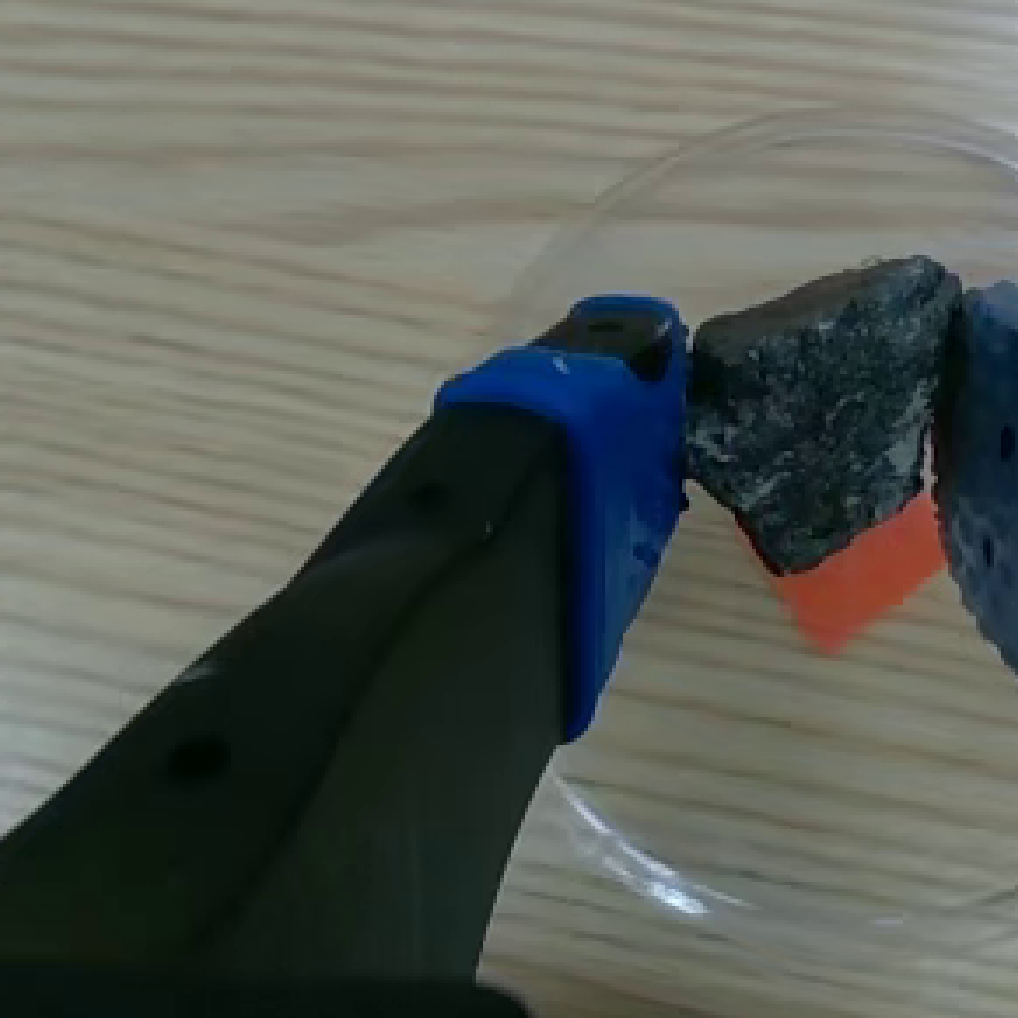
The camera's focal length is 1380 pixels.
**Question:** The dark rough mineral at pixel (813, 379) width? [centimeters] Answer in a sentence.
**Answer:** The dark rough mineral at pixel (813, 379) measures 2.6 cm across.

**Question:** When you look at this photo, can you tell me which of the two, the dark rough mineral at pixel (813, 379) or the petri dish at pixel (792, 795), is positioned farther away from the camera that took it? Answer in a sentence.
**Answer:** Between the dark rough mineral at pixel (813, 379) and the petri dish at pixel (792, 795), the object deeper in the scene is the petri dish.

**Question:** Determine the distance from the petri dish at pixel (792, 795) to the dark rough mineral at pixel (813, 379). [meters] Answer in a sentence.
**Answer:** The straight-line distance between the petri dish at pixel (792, 795) and the dark rough mineral at pixel (813, 379) is 0.057 m.

